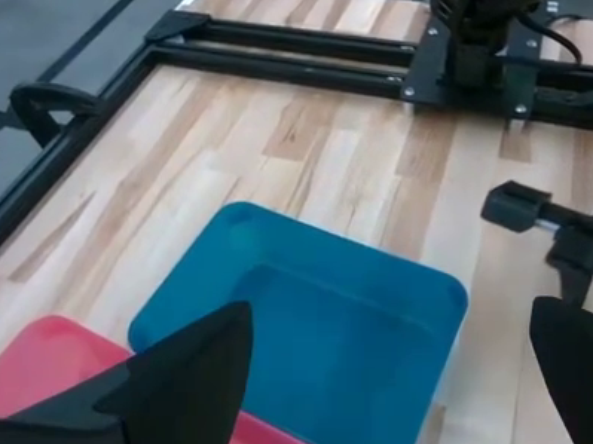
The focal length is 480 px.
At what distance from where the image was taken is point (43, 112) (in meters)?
0.54

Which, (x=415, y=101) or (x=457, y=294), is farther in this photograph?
(x=415, y=101)

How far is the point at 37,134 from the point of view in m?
0.57

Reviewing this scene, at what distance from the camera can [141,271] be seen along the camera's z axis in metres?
0.42

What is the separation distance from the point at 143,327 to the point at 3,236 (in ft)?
0.73

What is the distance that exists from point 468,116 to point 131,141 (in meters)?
0.35

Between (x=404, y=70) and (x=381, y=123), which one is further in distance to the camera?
(x=404, y=70)

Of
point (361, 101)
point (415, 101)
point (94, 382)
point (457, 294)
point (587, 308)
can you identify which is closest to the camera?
point (94, 382)

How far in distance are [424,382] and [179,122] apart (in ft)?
1.20

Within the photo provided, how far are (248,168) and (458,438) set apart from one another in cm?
29.8

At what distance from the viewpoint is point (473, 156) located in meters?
0.44

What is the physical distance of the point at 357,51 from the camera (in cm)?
54.8

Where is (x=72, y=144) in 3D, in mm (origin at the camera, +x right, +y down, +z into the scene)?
(-224, -78, 511)

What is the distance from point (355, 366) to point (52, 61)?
2.17 meters

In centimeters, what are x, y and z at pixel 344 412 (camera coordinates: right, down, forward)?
(3.3, 12.9, 31.9)

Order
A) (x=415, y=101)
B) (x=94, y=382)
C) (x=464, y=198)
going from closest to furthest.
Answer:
(x=94, y=382), (x=464, y=198), (x=415, y=101)

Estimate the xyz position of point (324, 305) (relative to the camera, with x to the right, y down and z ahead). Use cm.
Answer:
(2.3, 6.4, 37.1)

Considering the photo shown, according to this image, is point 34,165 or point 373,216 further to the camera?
point 34,165

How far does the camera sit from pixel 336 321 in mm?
361

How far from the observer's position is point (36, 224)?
0.47m

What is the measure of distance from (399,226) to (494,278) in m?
0.09

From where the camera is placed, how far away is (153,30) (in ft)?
2.02

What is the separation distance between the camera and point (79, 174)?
0.50 metres
